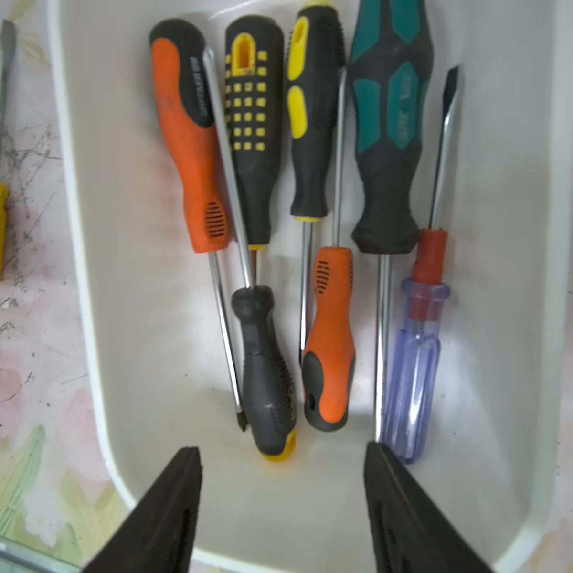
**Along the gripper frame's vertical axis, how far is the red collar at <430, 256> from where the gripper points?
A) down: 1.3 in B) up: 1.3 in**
B)

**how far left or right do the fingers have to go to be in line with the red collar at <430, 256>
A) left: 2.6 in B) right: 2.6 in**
B)

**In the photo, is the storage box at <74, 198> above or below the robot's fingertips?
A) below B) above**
B)

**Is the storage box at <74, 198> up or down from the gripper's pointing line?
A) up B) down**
A)

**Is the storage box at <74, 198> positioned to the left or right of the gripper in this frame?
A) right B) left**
B)

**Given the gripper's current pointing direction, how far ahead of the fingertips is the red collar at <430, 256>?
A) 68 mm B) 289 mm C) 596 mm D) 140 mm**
A)

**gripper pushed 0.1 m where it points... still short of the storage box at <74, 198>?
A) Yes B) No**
B)

